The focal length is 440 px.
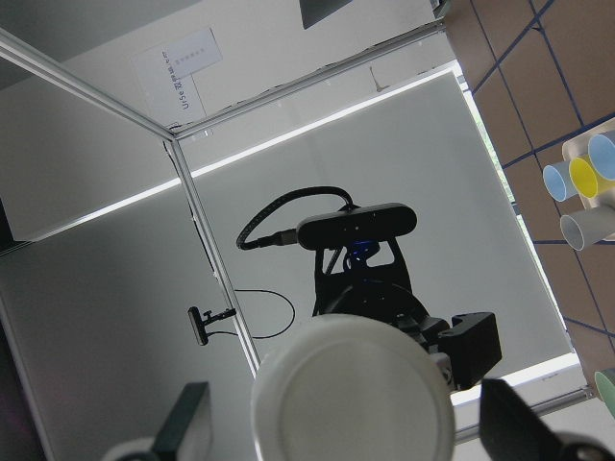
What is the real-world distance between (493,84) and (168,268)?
1.684m

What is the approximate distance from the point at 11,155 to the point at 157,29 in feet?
3.378

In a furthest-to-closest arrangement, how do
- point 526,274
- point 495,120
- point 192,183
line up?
1. point 526,274
2. point 192,183
3. point 495,120

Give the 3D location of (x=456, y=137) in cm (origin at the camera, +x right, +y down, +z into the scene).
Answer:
(63.7, -39.9, 196.9)

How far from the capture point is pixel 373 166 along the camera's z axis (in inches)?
79.58

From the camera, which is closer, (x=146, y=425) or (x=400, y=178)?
(x=400, y=178)

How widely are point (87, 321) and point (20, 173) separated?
2.857 feet

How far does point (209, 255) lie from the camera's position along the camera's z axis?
1.354 meters

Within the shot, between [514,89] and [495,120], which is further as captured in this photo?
[495,120]

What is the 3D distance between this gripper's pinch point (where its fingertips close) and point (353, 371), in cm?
2.4

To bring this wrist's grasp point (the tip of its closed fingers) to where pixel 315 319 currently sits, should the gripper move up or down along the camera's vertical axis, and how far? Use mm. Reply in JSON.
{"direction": "up", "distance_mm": 28}

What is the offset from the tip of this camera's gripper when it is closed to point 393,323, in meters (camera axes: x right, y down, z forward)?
(0.040, 0.000, 0.120)

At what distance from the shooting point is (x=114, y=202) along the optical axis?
2269 mm

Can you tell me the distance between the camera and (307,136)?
206.3 cm

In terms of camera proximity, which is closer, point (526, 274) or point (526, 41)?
point (526, 41)

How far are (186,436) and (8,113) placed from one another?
2841 millimetres

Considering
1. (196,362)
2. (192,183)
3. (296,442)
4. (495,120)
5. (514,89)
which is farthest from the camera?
(196,362)

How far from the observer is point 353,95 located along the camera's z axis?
2030 millimetres

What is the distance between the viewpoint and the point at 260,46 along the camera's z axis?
2.275 meters

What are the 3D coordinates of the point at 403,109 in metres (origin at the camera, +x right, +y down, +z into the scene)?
(0.405, -0.531, 2.004)

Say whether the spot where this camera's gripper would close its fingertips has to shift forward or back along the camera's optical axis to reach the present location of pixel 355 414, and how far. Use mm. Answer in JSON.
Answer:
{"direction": "back", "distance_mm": 19}

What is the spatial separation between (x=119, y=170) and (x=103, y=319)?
30.10 inches

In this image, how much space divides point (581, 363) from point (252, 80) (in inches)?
73.82

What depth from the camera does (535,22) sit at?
880 millimetres

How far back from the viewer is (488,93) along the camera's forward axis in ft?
4.021

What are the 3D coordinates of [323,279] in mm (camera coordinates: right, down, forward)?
(8, 40, 347)

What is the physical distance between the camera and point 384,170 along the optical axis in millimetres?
2014
